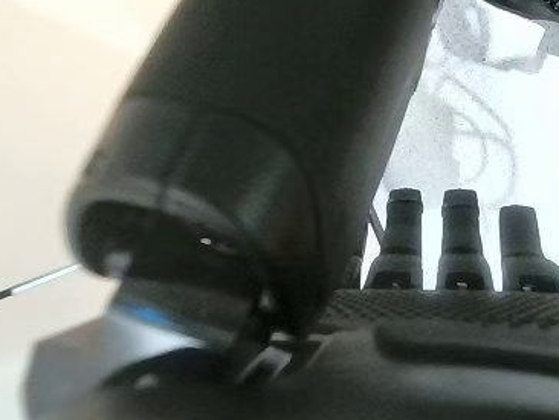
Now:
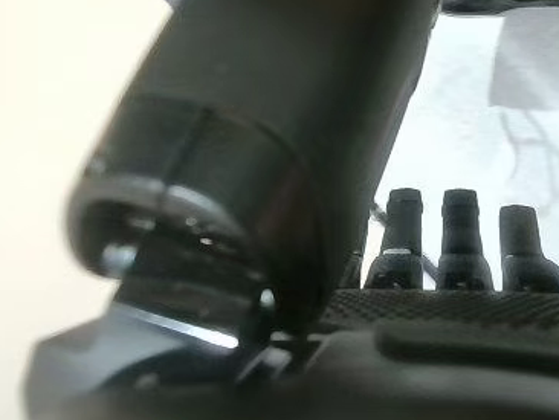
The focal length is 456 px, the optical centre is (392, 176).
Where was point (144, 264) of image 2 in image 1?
on the gripper
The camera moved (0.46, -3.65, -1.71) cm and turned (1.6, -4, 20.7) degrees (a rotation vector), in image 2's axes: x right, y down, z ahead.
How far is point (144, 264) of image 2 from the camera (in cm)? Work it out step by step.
In image 1: it moves with the camera, so can't triangulate
Depth by eye ≈ 5.5 cm
